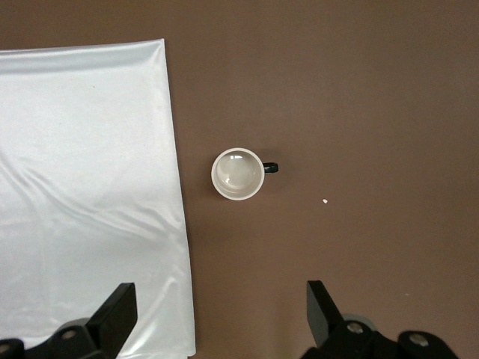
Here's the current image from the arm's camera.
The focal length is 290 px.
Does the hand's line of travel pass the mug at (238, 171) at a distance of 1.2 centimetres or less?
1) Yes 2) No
2) No
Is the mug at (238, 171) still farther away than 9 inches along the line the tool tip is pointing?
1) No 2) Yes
2) Yes
